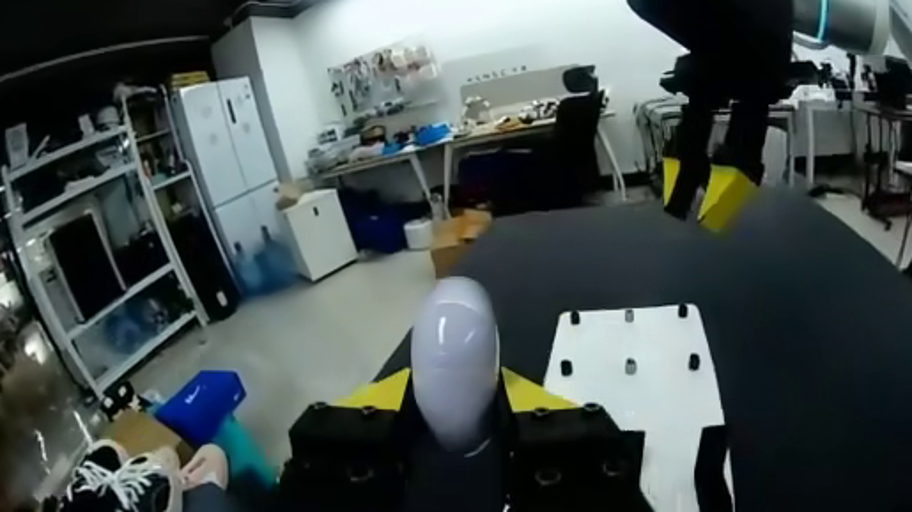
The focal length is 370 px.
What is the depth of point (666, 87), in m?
0.235
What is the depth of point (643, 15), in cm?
18.2
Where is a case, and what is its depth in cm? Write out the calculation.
Location: (456, 348)
Endpoints: (411, 364), (498, 364)
Size in pixels = 498 − 411 = 87 px
Physical size ≈ 2.2 cm
Distance = focal length × physical size / size in pixels = 370 × 2.2 / 87 = 9.4 cm
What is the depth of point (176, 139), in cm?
236.2
